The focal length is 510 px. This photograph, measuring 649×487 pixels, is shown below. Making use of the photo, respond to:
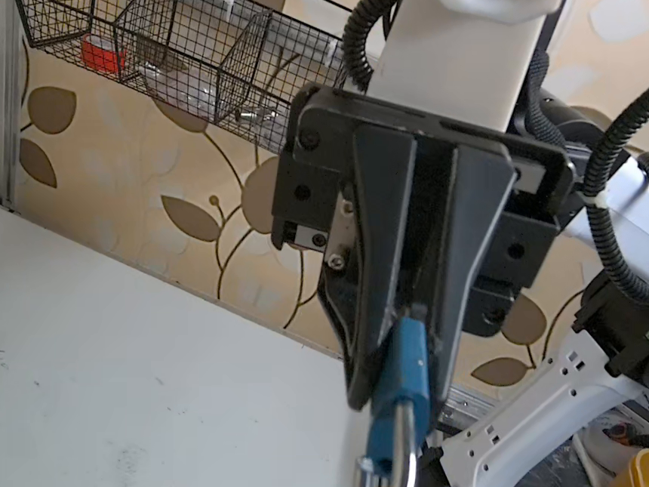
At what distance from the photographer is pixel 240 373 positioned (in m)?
0.73

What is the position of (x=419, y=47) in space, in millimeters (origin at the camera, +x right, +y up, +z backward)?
(31, 60, -164)

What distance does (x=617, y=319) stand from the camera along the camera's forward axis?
43.7 cm

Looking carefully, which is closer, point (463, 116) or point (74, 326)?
point (463, 116)

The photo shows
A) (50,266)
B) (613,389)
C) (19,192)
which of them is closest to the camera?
(613,389)

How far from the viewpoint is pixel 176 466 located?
590mm

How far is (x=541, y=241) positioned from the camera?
0.18 metres

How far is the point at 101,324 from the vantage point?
0.71 metres

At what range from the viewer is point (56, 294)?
2.361 ft

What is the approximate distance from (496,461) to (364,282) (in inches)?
16.69

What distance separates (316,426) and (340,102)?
59.8cm

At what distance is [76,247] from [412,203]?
30.54 inches

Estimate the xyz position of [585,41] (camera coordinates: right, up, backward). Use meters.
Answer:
(0.316, 0.229, -0.609)

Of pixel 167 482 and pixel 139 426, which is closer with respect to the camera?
pixel 167 482

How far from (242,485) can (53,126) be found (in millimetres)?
603

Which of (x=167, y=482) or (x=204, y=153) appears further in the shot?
(x=204, y=153)

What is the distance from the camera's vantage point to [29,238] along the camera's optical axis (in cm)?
78.5

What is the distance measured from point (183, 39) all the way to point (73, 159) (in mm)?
306

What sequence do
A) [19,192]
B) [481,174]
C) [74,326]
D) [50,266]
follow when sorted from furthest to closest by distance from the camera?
[19,192], [50,266], [74,326], [481,174]

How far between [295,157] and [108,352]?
59.8cm

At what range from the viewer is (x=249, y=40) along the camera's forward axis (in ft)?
2.16

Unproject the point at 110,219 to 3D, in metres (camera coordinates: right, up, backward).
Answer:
(-0.373, 0.040, -0.872)

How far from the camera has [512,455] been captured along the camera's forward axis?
477 mm
